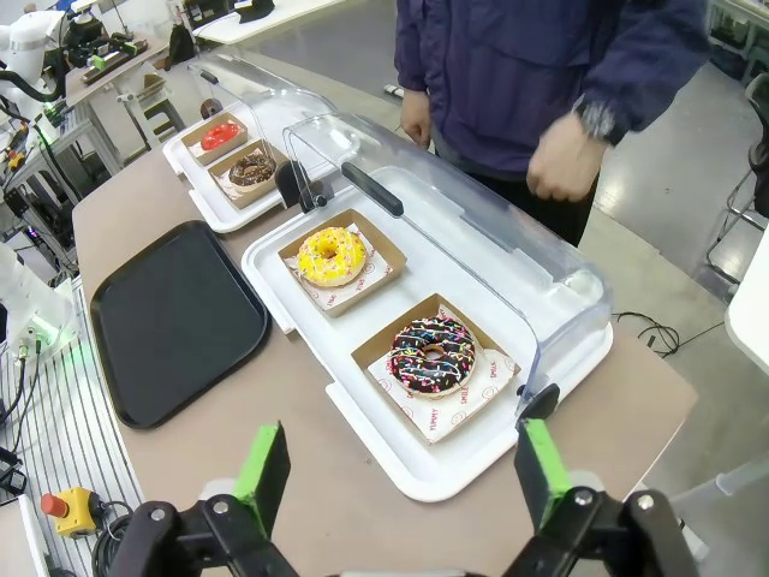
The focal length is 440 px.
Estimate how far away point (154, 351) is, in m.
0.595
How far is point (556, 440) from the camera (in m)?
0.397
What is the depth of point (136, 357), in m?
0.597
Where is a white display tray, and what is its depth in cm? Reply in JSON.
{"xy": [428, 471], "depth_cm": 40.4}
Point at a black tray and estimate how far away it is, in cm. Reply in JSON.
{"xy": [177, 315], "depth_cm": 63.1}
